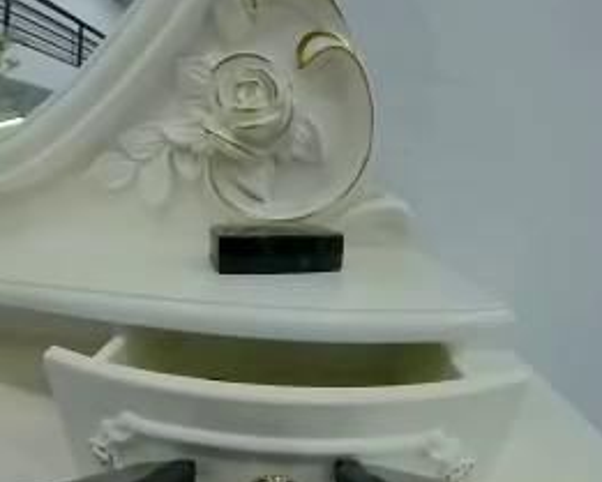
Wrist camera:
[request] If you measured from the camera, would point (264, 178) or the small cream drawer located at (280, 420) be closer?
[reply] small cream drawer located at (280, 420)
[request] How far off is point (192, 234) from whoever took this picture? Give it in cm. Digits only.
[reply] 24.9
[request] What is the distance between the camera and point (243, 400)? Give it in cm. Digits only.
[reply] 9.1
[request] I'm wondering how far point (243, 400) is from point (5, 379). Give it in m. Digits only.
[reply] 0.230
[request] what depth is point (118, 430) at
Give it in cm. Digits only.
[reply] 9.1
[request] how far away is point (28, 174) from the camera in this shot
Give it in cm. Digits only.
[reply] 23.6
